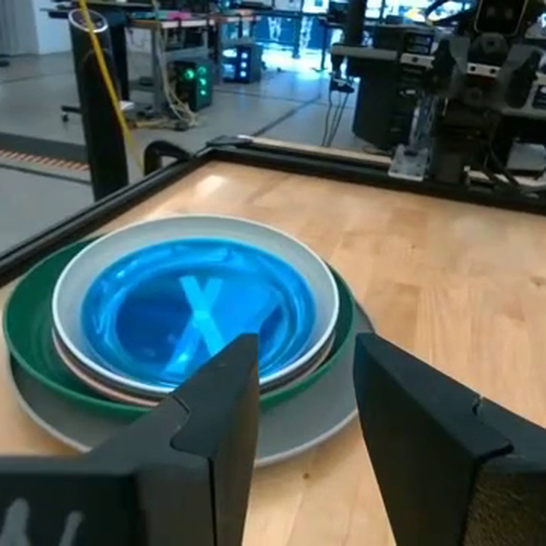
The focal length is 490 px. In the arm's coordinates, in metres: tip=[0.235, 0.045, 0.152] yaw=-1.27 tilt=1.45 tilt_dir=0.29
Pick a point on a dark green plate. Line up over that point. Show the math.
Dark green plate: at (26, 320)
Spot straight below the gripper: below the picture
Error right in the picture ≈ -0.167 m
Error up in the picture ≈ 0.201 m
Picture right, in the arm's axes = (cos(yaw), sin(yaw)) = (cos(-1.27), sin(-1.27)) = (0.296, -0.955)
Picture up, in the arm's axes = (-sin(yaw), cos(yaw)) = (0.955, 0.296)
Move = error right * picture right + error up * picture up = -0.167 * (0.296, -0.955) + 0.201 * (0.955, 0.296) = (0.143, 0.219) m
Goal = tip + move = (0.235, 0.045) + (0.143, 0.219) = (0.378, 0.264) m
Length of the move = sqrt(0.143^2 + 0.219^2) = 0.262 m
Lined up before the move (within 0.02 m)? 0.262 >= 0.02, so no
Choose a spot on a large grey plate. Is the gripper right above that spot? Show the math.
Large grey plate: at (307, 419)
Spot straight below the gripper: below the picture
Error right in the picture ≈ 0.025 m
Error up in the picture ≈ 0.135 m
Picture right, in the arm's axes = (cos(yaw), sin(yaw)) = (cos(-1.27), sin(-1.27)) = (0.296, -0.955)
Picture up, in the arm's axes = (-sin(yaw), cos(yaw)) = (0.955, 0.296)
Move = error right * picture right + error up * picture up = 0.025 * (0.296, -0.955) + 0.135 * (0.955, 0.296) = (0.136, 0.016) m
Goal = tip + move = (0.235, 0.045) + (0.136, 0.016) = (0.371, 0.061) m
Length of the move = sqrt(0.136^2 + 0.016^2) = 0.137 m
Lined up (within 0.02 m)? 0.137 >= 0.02, so no
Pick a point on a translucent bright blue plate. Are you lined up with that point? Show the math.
Translucent bright blue plate: at (191, 293)
Spot straight below the gripper: below the picture
Error right in the picture ≈ -0.055 m
Error up in the picture ≈ 0.231 m
Picture right, in the arm's axes = (cos(yaw), sin(yaw)) = (cos(-1.27), sin(-1.27)) = (0.296, -0.955)
Picture up, in the arm's axes = (-sin(yaw), cos(yaw)) = (0.955, 0.296)
Move = error right * picture right + error up * picture up = -0.055 * (0.296, -0.955) + 0.231 * (0.955, 0.296) = (0.204, 0.121) m
Goal = tip + move = (0.235, 0.045) + (0.204, 0.121) = (0.439, 0.166) m
Length of the move = sqrt(0.204^2 + 0.121^2) = 0.237 m
Lined up (within 0.02 m)? 0.237 >= 0.02, so no
